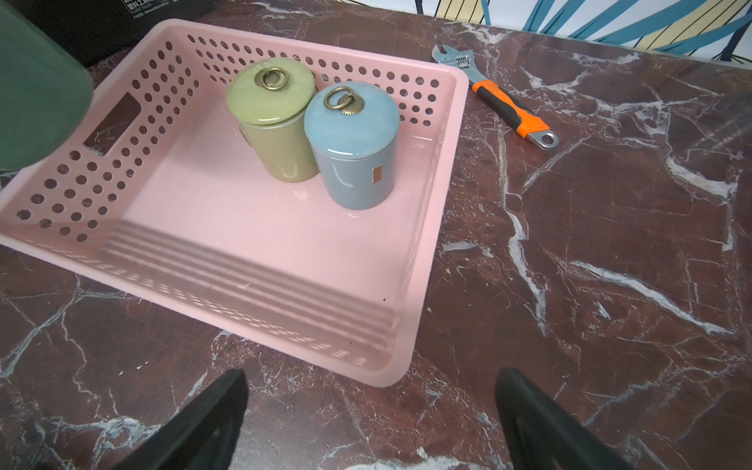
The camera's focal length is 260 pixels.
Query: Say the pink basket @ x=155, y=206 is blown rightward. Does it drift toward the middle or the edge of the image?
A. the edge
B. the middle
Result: B.
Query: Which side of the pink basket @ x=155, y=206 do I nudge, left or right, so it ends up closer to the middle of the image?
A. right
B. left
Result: B.
